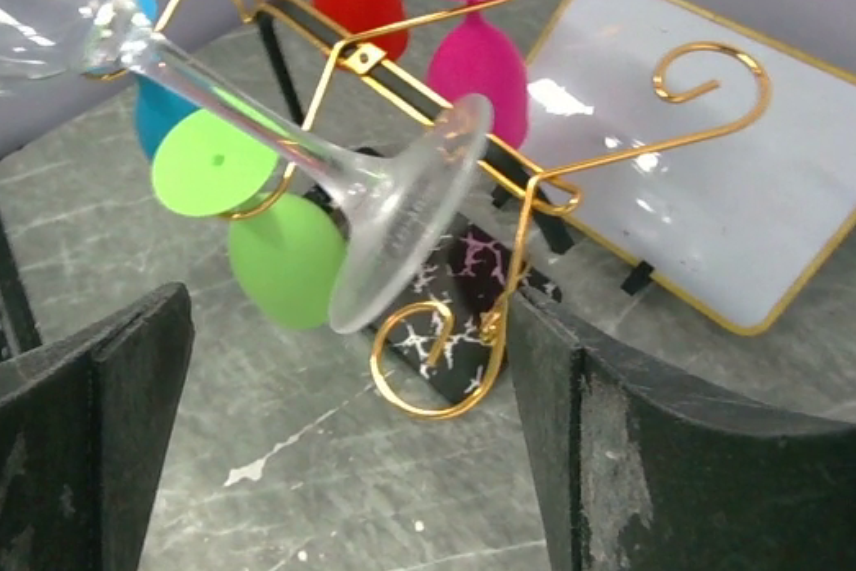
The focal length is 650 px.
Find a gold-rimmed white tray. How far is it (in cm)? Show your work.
Pixel: (734, 216)
Edge pixels: (544, 34), (845, 234)
Apparent size = √((845 − 544)² + (234 − 34)²) = 361 px
True size ≈ 29.7 cm
Distance from the camera = focal length × true size / apparent size = 650 × 29.7 / 361 = 53.5 cm
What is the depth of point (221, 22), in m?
0.86
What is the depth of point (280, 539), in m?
0.51
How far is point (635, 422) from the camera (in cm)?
8.2
